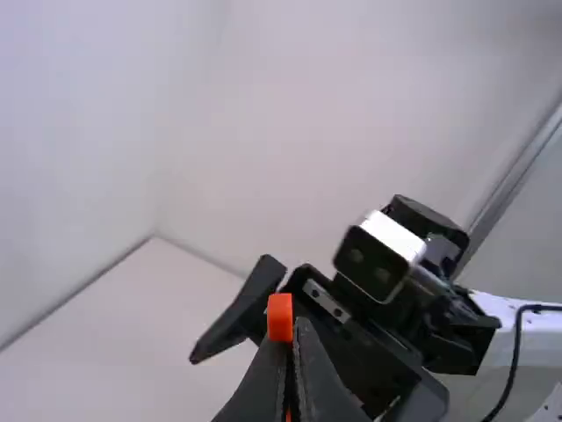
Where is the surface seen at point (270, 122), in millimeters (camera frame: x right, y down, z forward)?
(-47, -241, 903)

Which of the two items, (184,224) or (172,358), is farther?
(184,224)

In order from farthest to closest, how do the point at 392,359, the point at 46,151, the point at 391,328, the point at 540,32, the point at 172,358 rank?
the point at 540,32 > the point at 172,358 > the point at 46,151 > the point at 391,328 > the point at 392,359

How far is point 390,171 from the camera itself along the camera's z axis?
2.975 feet

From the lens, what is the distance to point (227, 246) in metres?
1.020

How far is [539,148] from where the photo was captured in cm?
81.8

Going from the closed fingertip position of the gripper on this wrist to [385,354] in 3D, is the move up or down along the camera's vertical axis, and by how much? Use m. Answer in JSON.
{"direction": "down", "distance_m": 0.049}

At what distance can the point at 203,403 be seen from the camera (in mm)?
603

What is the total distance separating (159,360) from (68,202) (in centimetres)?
32.9

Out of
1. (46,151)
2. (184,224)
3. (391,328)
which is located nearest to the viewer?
(391,328)

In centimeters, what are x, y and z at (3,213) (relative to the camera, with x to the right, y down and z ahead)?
(-36.8, -0.1, 43.7)

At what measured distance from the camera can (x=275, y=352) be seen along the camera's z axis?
73mm

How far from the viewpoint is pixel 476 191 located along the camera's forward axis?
898 millimetres

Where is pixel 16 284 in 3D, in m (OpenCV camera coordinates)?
(-0.420, 0.108, 0.524)

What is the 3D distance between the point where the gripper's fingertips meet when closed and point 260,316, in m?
0.135

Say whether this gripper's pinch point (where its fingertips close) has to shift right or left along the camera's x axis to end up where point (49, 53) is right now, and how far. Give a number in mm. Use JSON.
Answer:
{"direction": "left", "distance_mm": 284}

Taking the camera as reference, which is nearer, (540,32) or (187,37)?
(187,37)

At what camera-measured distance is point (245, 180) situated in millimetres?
956

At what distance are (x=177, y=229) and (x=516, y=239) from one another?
37.34 inches

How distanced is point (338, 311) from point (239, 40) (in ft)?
2.666

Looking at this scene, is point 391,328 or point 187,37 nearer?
point 391,328

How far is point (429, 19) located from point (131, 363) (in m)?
0.961

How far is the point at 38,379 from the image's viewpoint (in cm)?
51.8

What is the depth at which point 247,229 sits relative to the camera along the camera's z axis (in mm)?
998

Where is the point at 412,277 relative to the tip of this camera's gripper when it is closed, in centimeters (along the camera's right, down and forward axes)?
(7.1, 0.2, 10.3)

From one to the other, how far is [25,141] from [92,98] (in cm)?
12.3

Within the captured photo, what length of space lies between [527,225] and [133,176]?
0.984 metres
